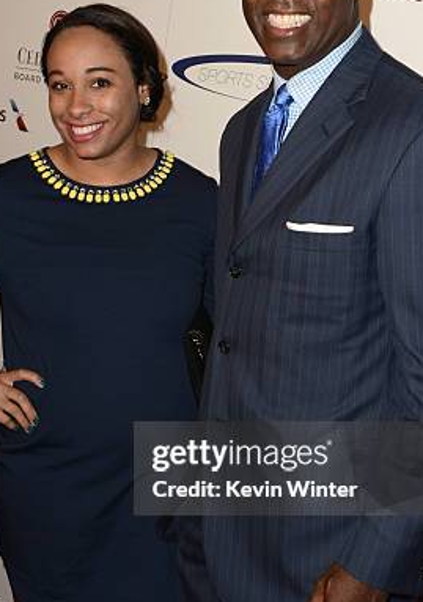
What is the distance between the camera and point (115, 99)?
1.97 metres

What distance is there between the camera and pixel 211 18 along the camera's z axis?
234cm

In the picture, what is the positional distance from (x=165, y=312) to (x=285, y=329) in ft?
1.42

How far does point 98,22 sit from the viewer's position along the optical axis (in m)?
1.96

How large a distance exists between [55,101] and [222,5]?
0.54 metres

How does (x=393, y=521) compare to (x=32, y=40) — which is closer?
(x=393, y=521)

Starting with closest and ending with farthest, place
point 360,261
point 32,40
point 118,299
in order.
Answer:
point 360,261, point 118,299, point 32,40

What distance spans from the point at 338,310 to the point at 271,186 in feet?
0.78

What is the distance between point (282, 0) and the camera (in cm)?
158

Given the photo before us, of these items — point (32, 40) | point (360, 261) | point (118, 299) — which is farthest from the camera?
point (32, 40)

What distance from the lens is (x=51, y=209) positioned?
200cm

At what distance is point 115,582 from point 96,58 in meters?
1.05

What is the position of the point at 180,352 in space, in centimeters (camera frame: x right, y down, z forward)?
(-6, 10, 202)

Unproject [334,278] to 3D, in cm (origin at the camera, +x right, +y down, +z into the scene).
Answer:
(18, -3, 153)

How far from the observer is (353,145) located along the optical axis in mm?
1531

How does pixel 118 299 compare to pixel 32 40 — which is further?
pixel 32 40

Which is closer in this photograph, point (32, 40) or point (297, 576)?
point (297, 576)

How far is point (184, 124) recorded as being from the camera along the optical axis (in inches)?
96.3

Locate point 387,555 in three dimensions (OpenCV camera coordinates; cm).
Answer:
(26, 38, 152)

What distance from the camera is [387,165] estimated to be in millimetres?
1459

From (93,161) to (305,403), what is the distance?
2.35 feet

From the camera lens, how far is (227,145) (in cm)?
191

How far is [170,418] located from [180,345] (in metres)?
0.15
